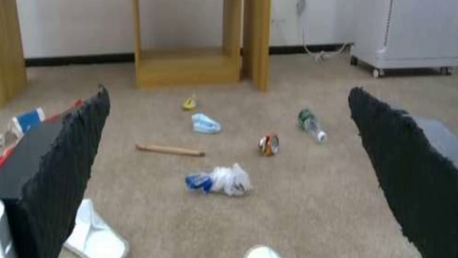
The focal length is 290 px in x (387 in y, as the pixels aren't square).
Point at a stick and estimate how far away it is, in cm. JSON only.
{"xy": [162, 149], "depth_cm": 107.4}
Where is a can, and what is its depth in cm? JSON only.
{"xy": [268, 146], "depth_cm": 104.5}
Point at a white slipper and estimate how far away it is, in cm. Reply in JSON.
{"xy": [93, 241], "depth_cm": 70.3}
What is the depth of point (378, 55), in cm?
176.3
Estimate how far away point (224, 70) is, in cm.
167.5
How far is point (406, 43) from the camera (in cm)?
173.4
